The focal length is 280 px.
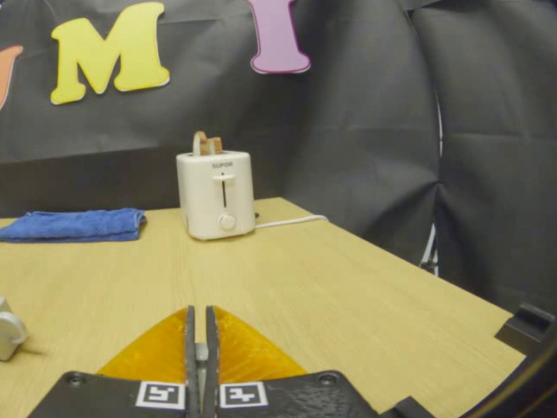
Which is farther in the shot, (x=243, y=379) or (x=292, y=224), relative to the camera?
(x=292, y=224)

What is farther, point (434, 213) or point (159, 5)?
point (434, 213)

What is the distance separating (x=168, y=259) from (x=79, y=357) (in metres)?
0.25

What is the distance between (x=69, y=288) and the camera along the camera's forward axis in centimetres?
29.0

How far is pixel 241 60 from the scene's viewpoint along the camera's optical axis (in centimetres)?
65.4

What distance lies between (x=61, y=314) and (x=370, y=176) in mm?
782

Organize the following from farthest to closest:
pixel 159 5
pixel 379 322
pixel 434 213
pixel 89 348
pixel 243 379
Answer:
pixel 434 213, pixel 159 5, pixel 379 322, pixel 89 348, pixel 243 379

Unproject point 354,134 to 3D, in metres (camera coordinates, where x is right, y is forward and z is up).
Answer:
(0.219, 0.748, 0.226)

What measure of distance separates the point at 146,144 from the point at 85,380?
721 mm

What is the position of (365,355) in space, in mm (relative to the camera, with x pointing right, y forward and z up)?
(83, 203, -135)

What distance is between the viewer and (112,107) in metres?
0.63

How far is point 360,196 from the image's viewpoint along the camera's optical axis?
0.79 m

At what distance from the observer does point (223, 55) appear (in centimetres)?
64.1

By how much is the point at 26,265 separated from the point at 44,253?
0.203 ft

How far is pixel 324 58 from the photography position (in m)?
0.69

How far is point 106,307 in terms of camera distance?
0.26 meters

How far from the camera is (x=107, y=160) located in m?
0.65

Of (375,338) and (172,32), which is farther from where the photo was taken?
(172,32)

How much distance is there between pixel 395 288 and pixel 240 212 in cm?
30.8

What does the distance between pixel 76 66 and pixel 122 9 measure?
0.815ft

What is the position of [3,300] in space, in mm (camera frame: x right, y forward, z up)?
(-229, 148, -98)

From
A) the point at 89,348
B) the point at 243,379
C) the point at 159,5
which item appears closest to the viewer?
the point at 243,379

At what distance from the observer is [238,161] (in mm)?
489
